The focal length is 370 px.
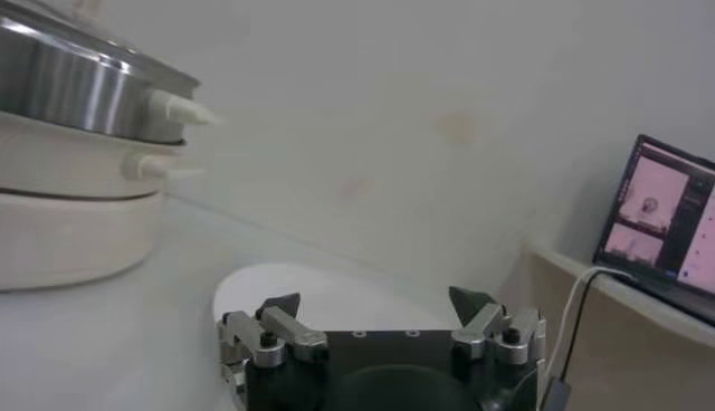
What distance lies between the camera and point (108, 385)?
25.4 centimetres

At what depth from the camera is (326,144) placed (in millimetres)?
733

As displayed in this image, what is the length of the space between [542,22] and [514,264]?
49.8 centimetres

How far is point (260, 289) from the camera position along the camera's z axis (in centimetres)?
44.6

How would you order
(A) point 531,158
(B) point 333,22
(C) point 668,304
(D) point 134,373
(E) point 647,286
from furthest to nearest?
(A) point 531,158 > (B) point 333,22 > (E) point 647,286 > (C) point 668,304 > (D) point 134,373

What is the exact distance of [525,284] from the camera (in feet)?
2.663

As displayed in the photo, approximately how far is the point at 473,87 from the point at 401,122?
0.527 ft

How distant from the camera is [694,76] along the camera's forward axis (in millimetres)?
769

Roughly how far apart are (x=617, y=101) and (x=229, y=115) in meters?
0.799

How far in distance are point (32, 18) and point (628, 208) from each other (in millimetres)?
874

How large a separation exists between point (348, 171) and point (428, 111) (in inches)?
7.94

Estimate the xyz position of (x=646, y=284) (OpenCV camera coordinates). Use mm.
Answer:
(487, 122, 620)

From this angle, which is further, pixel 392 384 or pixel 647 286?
pixel 647 286

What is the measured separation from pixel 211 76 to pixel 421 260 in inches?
22.15

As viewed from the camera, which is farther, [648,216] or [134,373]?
[648,216]

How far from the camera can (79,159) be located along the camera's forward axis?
297 millimetres

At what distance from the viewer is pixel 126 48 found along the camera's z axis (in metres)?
0.298

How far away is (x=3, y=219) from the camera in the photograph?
28.0cm

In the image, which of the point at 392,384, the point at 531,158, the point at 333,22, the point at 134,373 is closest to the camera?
the point at 392,384

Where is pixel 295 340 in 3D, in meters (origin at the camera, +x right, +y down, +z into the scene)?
(-0.027, 0.054, 0.155)

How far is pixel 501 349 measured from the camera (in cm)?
15.5

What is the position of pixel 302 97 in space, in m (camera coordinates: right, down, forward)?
(-0.114, -0.224, 0.720)
